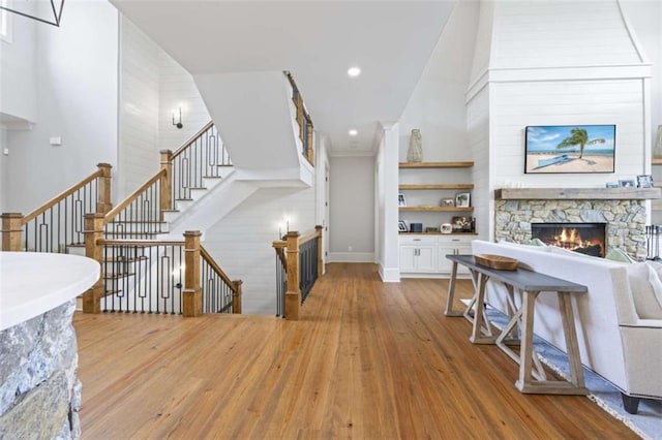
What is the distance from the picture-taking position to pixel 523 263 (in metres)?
2.72

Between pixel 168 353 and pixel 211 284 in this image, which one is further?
pixel 211 284

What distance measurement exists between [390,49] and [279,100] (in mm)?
1473

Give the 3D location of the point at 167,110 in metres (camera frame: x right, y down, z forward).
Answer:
(-3.48, -2.34, 6.41)

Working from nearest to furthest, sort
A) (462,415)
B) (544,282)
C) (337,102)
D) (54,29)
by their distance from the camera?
(462,415) → (544,282) → (337,102) → (54,29)

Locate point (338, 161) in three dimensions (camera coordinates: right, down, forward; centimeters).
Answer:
(20, -151, 784)

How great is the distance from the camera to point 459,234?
5.84m

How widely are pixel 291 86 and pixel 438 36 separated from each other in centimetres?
207

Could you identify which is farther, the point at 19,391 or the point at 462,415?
the point at 462,415

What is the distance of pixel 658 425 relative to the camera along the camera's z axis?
1672 mm

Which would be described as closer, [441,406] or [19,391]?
[19,391]

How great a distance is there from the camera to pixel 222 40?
2.83 metres

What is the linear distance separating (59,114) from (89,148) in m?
0.78

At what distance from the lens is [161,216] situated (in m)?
4.82

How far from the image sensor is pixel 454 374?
7.25ft

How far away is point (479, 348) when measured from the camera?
2654mm

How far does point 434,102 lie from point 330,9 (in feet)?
15.6

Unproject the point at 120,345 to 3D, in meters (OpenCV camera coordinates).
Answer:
(-1.83, 1.09, 2.62)

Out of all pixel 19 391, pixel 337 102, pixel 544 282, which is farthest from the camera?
pixel 337 102

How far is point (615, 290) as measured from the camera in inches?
70.8

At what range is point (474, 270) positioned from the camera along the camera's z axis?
9.64ft

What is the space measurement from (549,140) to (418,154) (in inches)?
88.6

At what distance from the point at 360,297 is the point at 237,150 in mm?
2841
